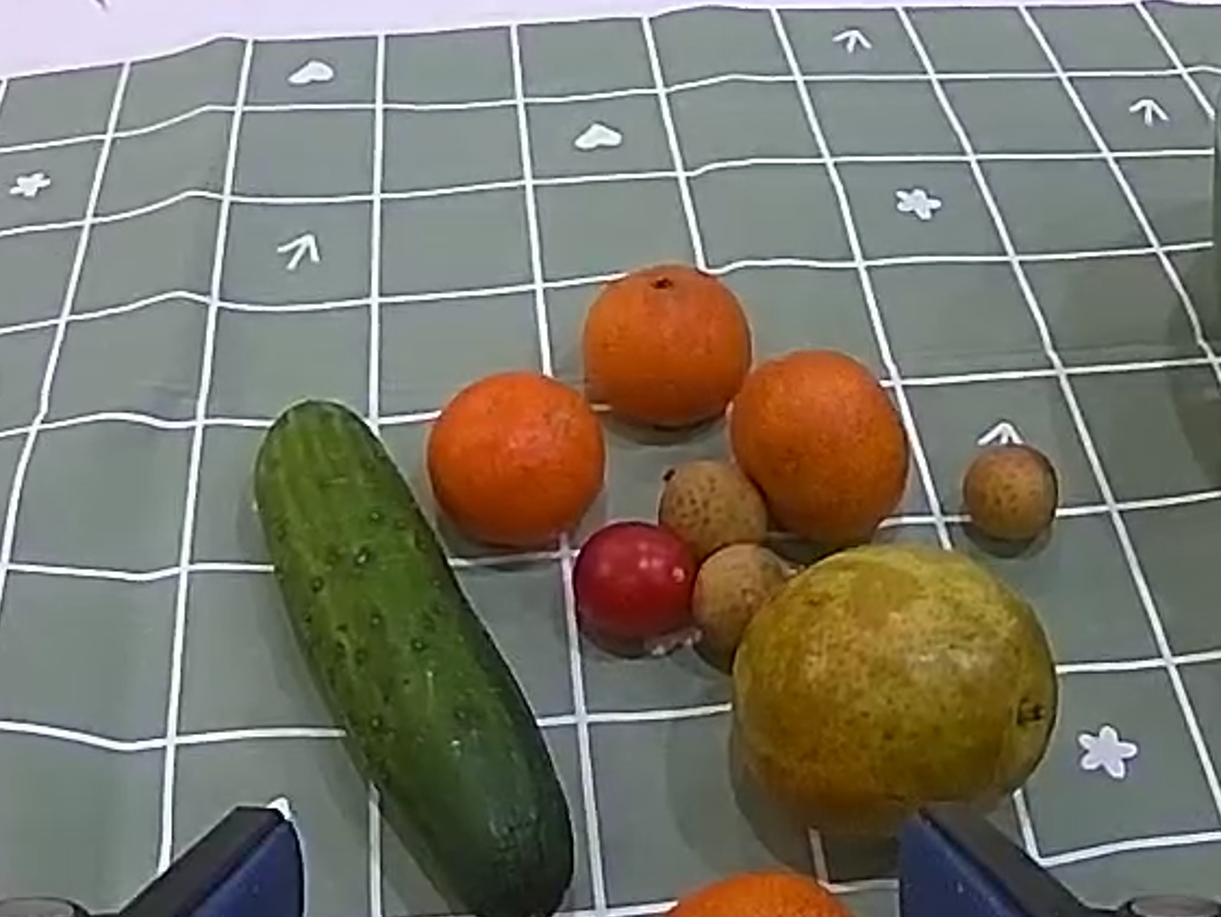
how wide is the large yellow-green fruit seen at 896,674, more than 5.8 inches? No.
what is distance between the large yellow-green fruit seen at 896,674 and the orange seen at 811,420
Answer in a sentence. The actual distance between the large yellow-green fruit seen at 896,674 and the orange seen at 811,420 is close to 3 inches.
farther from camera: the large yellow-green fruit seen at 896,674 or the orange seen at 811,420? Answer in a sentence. When the large yellow-green fruit seen at 896,674 and the orange seen at 811,420 are compared by camera distance, the farther is the orange.
